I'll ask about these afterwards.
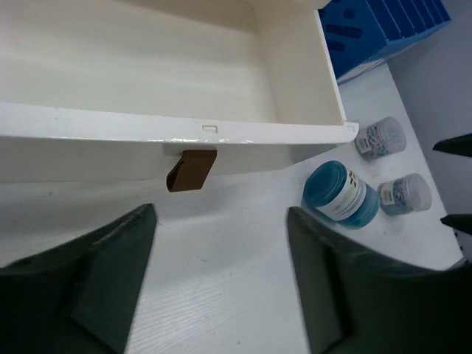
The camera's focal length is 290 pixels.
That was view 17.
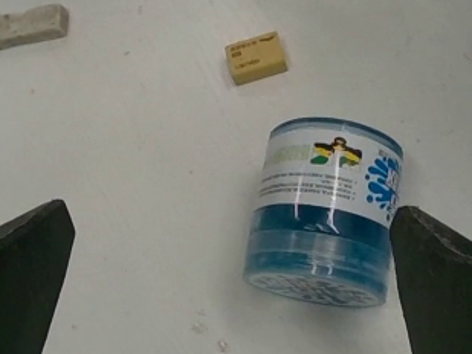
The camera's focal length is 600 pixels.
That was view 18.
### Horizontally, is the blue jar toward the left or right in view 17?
right

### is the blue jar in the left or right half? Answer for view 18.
right

